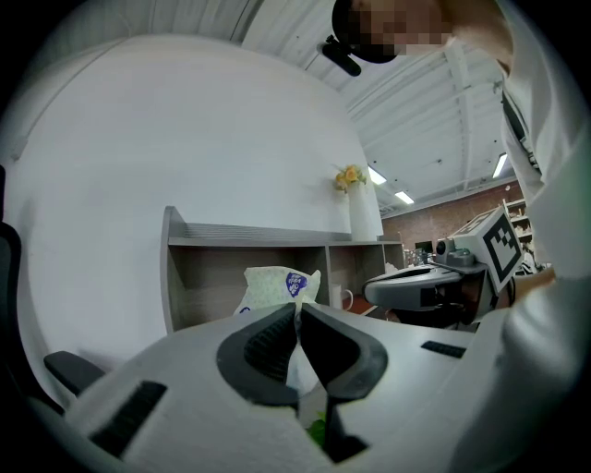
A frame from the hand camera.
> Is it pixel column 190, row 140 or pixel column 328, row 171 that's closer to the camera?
pixel column 190, row 140
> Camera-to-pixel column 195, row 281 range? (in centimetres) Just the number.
27
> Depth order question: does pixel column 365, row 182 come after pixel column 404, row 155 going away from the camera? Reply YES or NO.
NO
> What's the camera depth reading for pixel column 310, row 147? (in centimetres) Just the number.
56
